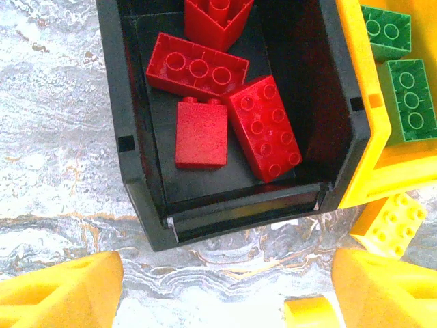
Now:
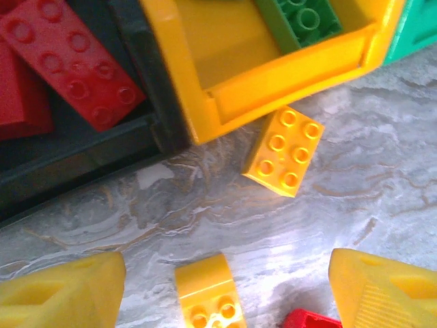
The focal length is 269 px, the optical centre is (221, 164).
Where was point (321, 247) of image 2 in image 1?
hidden
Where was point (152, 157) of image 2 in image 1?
[310, 212]
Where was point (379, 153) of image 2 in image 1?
out of view
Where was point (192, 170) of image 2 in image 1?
[313, 222]
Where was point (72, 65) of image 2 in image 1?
[267, 132]
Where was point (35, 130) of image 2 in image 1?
[214, 168]
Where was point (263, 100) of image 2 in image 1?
[395, 186]
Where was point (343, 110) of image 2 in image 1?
[435, 198]
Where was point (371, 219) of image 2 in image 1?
out of view
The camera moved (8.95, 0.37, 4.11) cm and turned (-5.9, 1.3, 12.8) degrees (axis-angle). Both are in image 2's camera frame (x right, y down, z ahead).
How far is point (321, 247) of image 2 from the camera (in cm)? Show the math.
Same point in image 1: hidden, so can't triangulate
Depth ≈ 17.9 cm
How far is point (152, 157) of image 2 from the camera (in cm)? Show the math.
Same point in image 1: (310, 212)
Lens distortion: small
Without the rotation = (310, 212) rotated by (5.9, -1.3, -12.8) degrees = (308, 164)
Parallax in x = 308 - 152 = 156 px
Pixels from centre = 308 - 221 = 87 px
Depth = (focal length * move right - pixels from centre * move ahead) / parallax = (269 * 8.95 - 87 * 4.11) / 156 = (2407.55 - 357.57) / 156 = 2049.98 / 156 = 13.1 cm
